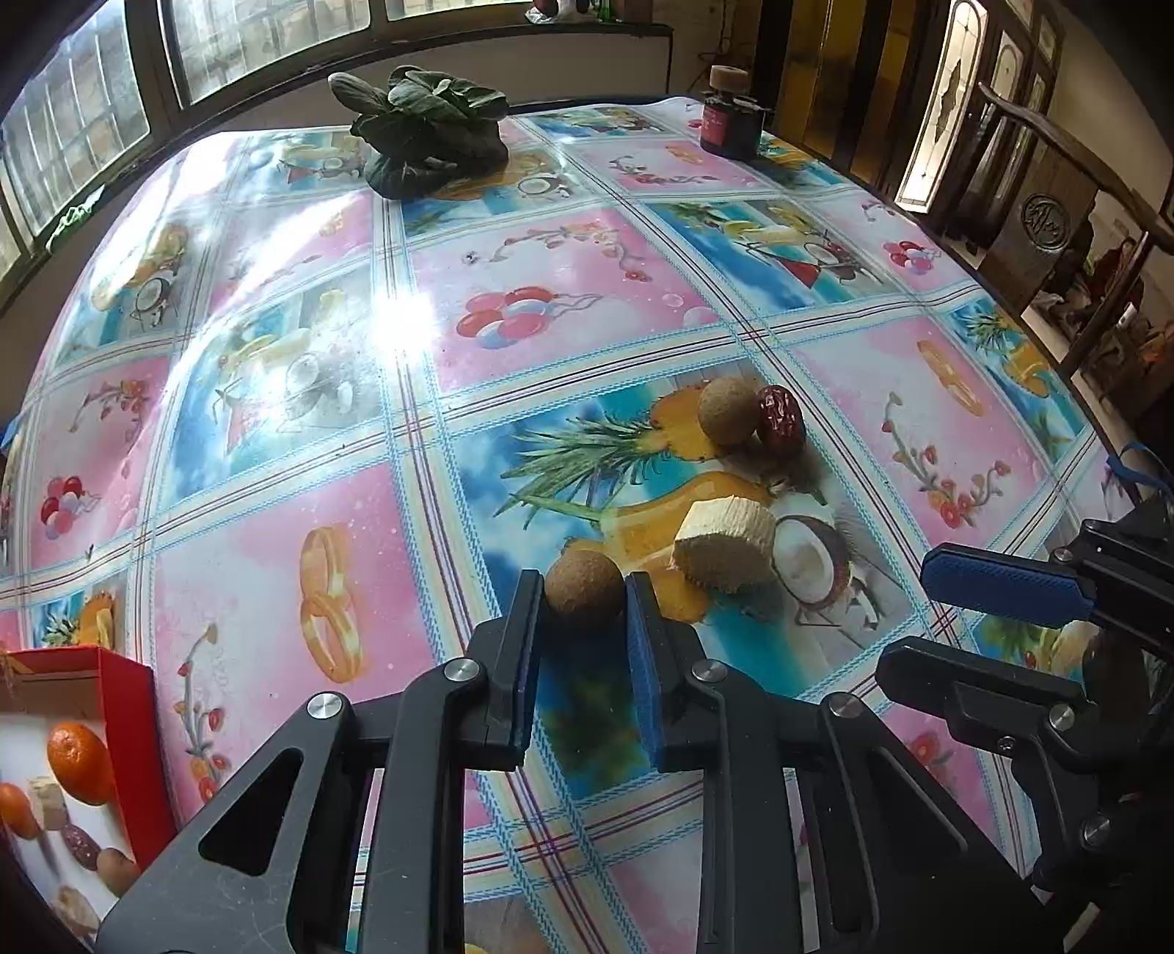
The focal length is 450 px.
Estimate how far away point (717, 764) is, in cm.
5.8
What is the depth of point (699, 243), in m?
0.23
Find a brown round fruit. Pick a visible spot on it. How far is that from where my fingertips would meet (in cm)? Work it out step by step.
Where the fingertips would meet: pixel (580, 597), depth ≈ 13.1 cm
Brown round fruit: pixel (727, 412), depth ≈ 14.4 cm
Forward = object depth - fingertip depth = 14.4 - 13.1 = 1.3 cm
Right of the fingertips ≈ 4.9 cm
Down from the fingertips ≈ -5.7 cm
Total distance = √(forward² + right² + down²) = √(1.3² + 4.9² + (-5.7)²) = 7.6 cm
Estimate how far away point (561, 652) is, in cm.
12.1
